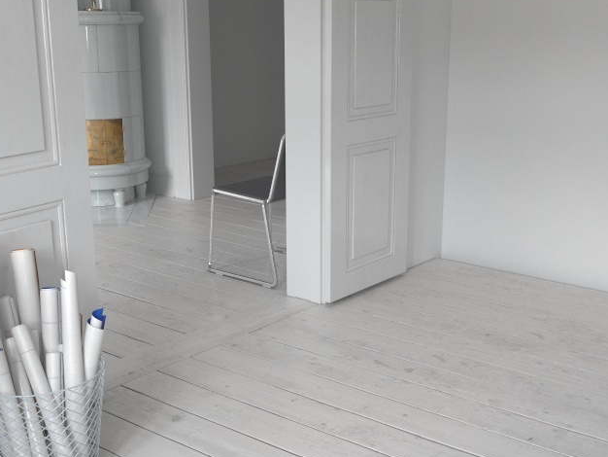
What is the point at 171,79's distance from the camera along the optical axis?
20.9 ft

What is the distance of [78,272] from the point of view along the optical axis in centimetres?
300

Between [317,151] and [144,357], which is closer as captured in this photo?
[144,357]

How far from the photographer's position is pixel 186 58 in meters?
6.27

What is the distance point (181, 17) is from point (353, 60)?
2551 mm

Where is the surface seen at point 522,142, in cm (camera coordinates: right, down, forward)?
(117, -46, 457)

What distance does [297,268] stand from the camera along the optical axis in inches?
168

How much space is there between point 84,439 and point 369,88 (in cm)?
220

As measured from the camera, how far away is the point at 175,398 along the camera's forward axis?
3211mm

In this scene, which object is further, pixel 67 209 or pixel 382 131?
pixel 382 131

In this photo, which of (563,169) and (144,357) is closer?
(144,357)

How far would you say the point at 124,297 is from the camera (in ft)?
14.3

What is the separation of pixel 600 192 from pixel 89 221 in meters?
2.62

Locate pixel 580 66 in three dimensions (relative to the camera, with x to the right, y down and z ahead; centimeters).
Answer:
(140, -82, 429)

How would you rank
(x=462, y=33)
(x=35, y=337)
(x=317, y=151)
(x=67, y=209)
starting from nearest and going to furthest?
(x=35, y=337) → (x=67, y=209) → (x=317, y=151) → (x=462, y=33)

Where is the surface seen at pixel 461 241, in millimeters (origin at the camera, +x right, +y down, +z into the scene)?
(915, 76, 4938)

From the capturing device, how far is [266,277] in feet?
15.2

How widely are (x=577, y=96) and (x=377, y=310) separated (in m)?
1.51

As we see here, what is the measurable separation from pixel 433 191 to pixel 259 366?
1822 mm

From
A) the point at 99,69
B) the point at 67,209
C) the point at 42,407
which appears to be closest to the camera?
the point at 42,407

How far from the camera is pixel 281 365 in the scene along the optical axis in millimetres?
3492

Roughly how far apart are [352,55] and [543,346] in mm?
1577

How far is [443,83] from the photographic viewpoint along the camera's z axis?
4765 millimetres
